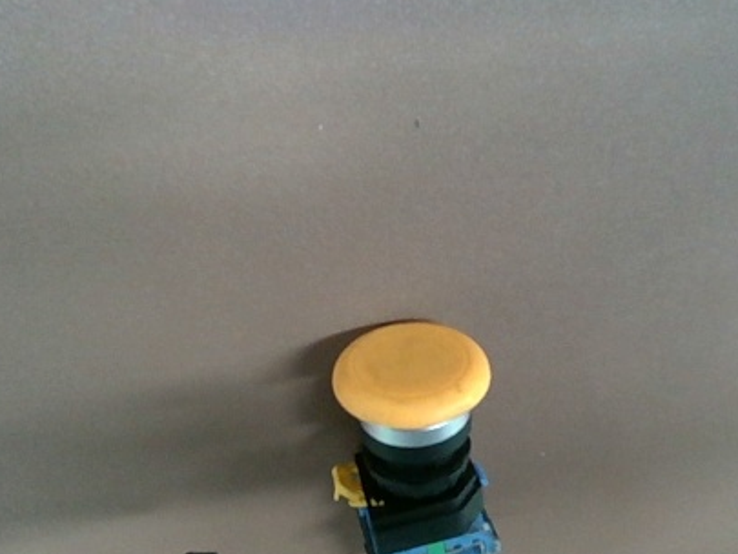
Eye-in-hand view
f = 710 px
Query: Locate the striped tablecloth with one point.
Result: No striped tablecloth in this image
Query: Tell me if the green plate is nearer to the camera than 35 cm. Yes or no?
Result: No green plate visible
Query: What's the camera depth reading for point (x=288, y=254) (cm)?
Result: Approx. 17.3 cm
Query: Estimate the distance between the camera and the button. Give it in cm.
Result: Approx. 16.5 cm
